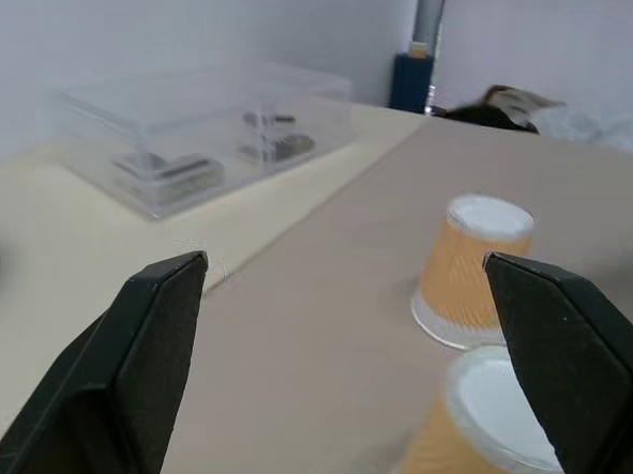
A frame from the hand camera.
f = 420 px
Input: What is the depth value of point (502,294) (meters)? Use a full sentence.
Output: Measured from the camera, point (502,294) is 0.095 m away.
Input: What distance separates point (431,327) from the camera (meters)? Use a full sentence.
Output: Point (431,327) has a depth from the camera of 0.284 m.
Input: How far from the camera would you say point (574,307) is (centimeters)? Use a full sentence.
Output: In this image, the depth of point (574,307) is roughly 7.2 cm.
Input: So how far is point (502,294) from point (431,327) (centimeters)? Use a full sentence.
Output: The real-world distance between point (502,294) and point (431,327) is approximately 19.8 cm.
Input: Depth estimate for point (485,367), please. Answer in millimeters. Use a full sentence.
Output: The depth of point (485,367) is 156 mm.
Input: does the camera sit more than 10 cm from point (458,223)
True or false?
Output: true
